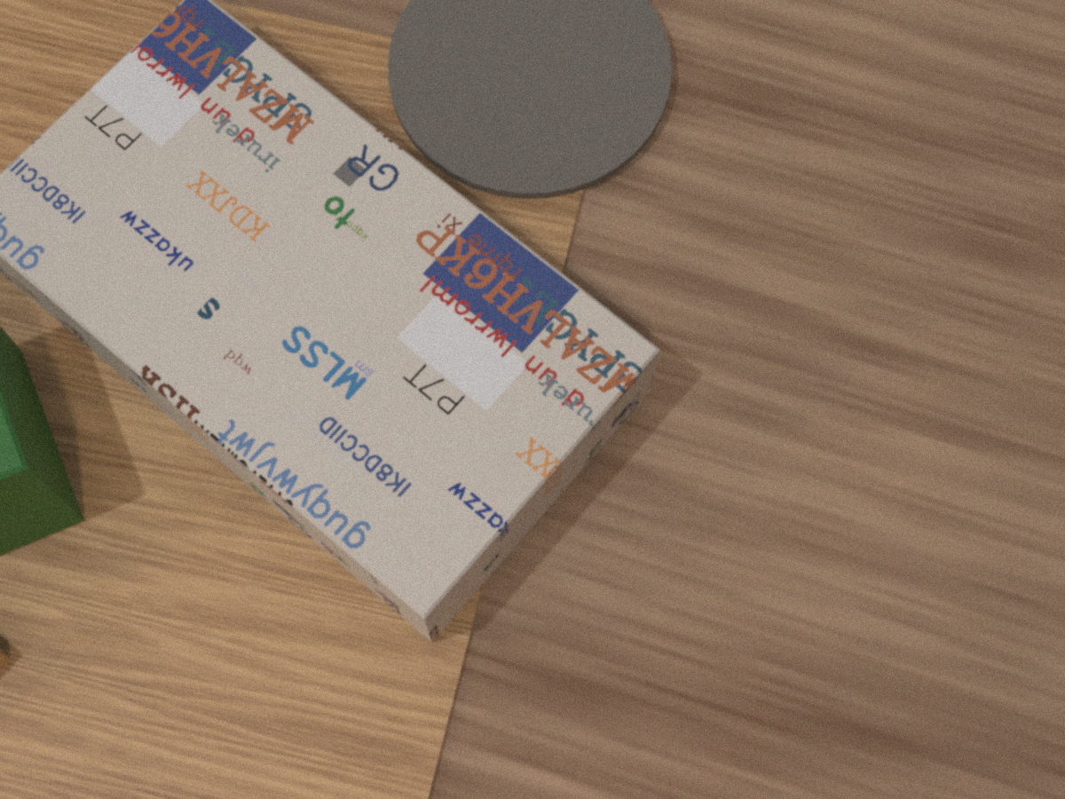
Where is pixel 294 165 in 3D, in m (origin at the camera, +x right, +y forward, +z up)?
(-0.069, 0.457, 0.067)

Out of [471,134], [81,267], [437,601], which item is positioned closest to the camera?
[437,601]

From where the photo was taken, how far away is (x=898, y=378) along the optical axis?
0.479 m

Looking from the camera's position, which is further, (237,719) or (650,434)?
(650,434)

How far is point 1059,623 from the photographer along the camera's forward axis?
0.456 metres

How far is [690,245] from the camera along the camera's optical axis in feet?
1.616

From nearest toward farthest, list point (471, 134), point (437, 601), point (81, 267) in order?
point (437, 601) → point (81, 267) → point (471, 134)

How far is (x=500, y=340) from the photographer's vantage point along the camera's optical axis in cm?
44.0

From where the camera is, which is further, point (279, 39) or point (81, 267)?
point (279, 39)

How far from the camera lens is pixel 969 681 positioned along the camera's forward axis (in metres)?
0.450

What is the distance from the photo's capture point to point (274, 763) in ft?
1.443

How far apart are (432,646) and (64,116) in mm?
187

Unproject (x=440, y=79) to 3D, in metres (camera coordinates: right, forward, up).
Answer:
(-0.029, 0.503, 0.101)

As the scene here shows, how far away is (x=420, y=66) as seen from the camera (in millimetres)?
504

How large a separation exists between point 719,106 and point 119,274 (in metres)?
0.195

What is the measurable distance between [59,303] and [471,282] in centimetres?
11.5

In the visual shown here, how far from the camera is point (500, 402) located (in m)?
0.434

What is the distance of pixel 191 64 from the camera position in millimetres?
467

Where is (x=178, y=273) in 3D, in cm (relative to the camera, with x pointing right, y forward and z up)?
(-9.9, 44.6, 3.5)

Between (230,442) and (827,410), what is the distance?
176mm

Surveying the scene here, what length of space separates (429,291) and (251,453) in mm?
67

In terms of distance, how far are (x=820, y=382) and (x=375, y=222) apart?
141 millimetres
